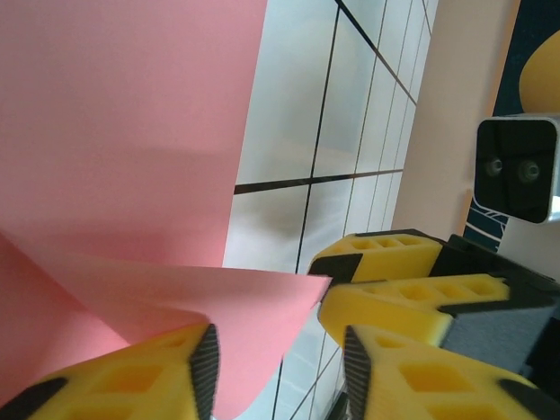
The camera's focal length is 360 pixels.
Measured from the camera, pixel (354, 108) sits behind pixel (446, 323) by 15.8 cm.
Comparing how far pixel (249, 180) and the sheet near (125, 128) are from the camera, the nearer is the sheet near (125, 128).
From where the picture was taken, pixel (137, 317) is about 9.4 cm away.
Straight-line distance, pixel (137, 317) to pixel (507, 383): 8.4 cm.
